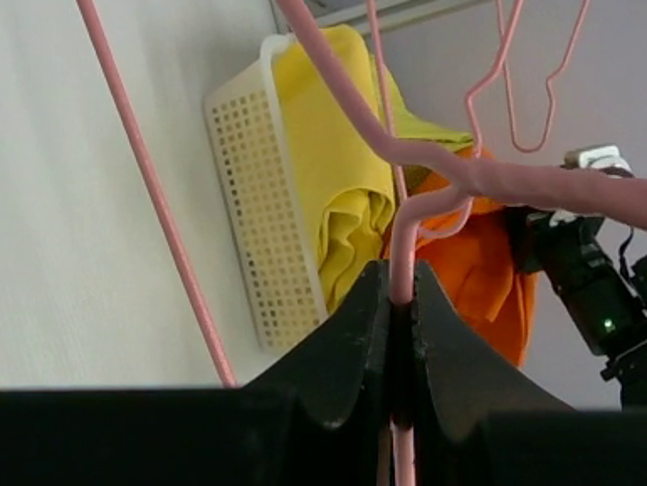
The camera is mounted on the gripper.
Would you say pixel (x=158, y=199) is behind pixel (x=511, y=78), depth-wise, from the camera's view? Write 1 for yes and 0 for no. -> 0
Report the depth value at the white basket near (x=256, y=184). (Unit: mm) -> Approximately 644 mm.
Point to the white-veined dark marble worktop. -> I can't see the white-veined dark marble worktop here.
